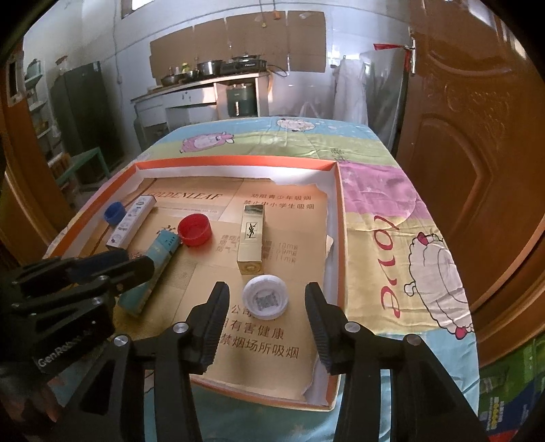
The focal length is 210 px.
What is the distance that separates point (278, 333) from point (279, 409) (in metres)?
0.052

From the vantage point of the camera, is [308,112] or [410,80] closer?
[410,80]

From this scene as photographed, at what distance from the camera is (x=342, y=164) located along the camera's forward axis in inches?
11.13

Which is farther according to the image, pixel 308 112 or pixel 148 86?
pixel 148 86

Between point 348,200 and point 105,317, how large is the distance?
0.235 m

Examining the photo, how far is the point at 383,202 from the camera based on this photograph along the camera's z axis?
8.53 inches

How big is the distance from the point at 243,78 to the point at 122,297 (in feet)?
5.197

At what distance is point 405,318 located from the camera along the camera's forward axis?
12.3 cm

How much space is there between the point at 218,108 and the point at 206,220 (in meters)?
1.612

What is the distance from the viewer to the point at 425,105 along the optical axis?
0.509m

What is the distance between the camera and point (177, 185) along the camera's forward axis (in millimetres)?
263

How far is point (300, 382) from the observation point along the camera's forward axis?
3.98 inches

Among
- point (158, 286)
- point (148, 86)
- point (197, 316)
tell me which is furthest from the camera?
point (148, 86)

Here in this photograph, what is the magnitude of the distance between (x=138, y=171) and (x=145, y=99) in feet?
5.757

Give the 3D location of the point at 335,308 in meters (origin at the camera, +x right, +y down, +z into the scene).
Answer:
(0.031, 0.035, 0.090)

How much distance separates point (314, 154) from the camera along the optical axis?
310 millimetres

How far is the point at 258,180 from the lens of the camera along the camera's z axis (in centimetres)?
25.2

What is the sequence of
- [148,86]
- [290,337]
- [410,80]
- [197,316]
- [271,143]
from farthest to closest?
[148,86], [410,80], [271,143], [290,337], [197,316]

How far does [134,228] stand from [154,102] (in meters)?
1.836

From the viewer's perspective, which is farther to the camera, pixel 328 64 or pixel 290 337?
pixel 328 64

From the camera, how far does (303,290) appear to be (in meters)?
0.146

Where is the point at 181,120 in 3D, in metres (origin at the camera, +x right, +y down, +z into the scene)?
(-0.808, -1.041, 1.626)

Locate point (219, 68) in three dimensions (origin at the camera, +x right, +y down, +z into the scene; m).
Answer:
(-0.393, -1.311, 1.257)
